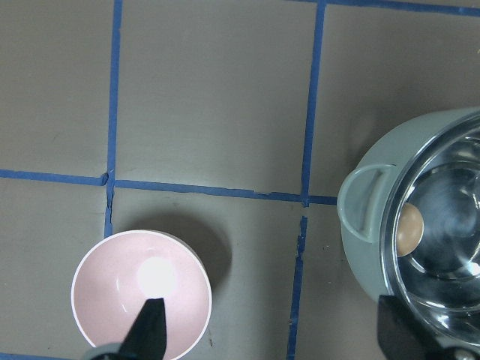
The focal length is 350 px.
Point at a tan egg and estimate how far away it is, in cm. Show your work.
Position in the image: (409, 230)
Endpoints: (405, 255), (414, 206)
Span in the image = sqrt((414 - 405)^2 + (255 - 206)^2) = 50 px
Physical span ≈ 5.1 cm
Distance = focal length * physical span / span in the image = 350 * 5.1 / 50 = 35.7 cm
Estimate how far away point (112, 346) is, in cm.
38.7
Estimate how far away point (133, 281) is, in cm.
43.0
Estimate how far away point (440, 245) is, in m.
0.39
